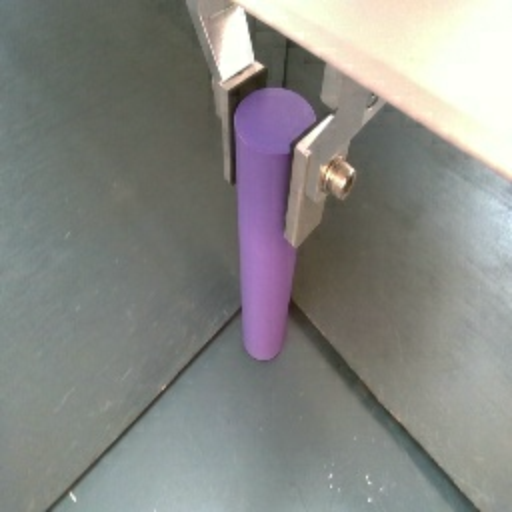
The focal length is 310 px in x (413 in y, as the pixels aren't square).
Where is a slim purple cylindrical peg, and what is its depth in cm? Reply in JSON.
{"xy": [267, 123], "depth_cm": 12.7}
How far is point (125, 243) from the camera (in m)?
0.204
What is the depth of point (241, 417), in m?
0.220
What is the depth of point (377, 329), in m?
0.215
